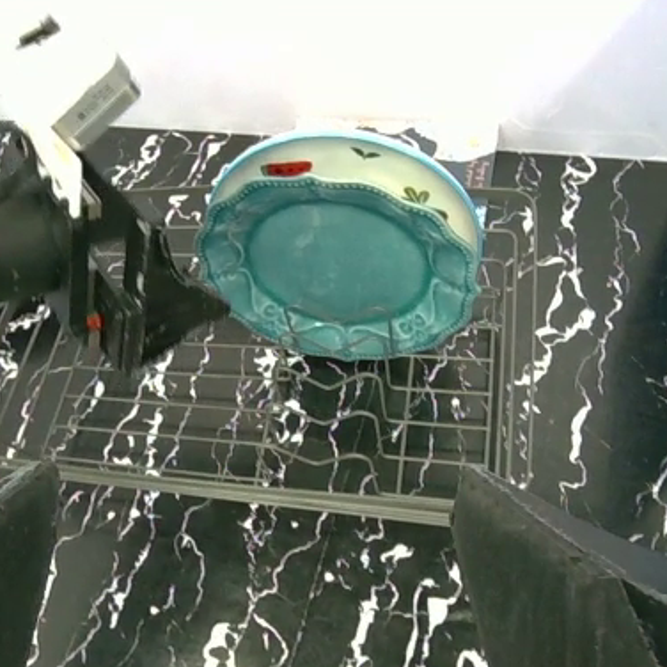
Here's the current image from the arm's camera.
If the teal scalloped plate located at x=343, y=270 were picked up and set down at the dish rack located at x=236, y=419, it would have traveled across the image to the left.
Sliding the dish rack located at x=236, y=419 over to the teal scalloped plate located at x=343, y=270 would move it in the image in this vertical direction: up.
